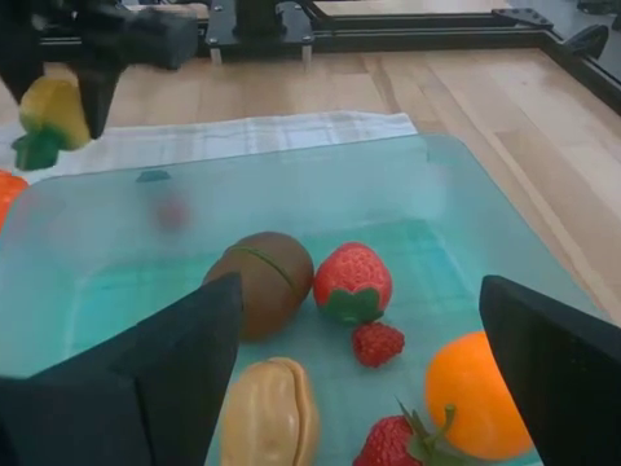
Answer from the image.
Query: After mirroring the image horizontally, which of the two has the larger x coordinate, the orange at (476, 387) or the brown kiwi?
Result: the brown kiwi
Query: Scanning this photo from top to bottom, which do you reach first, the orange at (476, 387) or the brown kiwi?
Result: the brown kiwi
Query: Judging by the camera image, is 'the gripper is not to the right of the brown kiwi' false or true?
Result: false
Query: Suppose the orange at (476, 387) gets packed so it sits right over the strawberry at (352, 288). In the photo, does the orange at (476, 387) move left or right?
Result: left
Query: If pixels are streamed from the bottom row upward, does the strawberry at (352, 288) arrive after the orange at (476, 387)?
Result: yes
